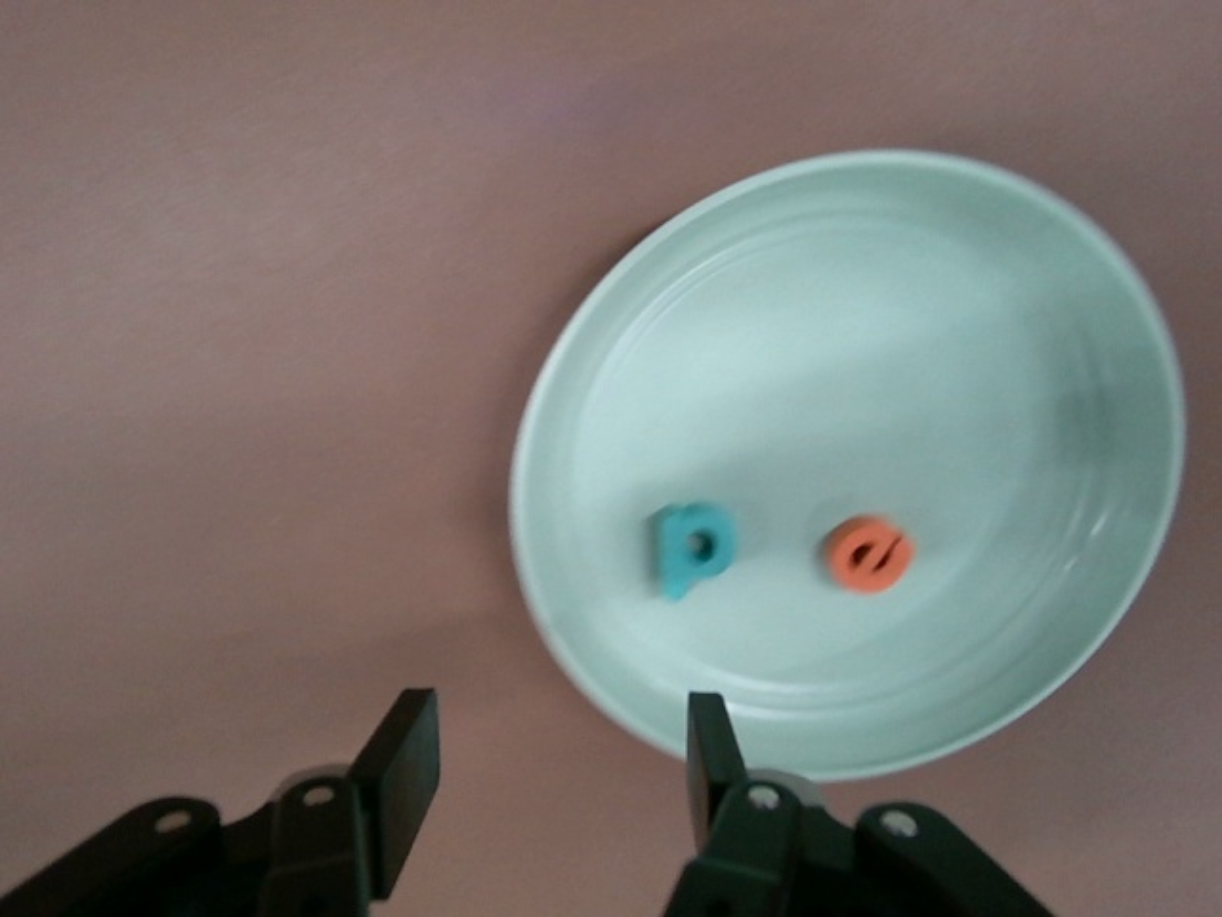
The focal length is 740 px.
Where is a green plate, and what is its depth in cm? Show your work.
Pixel: (1070, 323)
Edge pixels: (527, 406), (1171, 518)
Apparent size = √((1171 - 527)² + (518 - 406)²) = 654 px
Actual size ≈ 19.5 cm
Distance = focal length · actual size / apparent size = 740 · 19.5 / 654 = 22.1 cm
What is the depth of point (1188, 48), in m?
0.204
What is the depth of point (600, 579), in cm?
24.2
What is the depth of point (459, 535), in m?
0.248
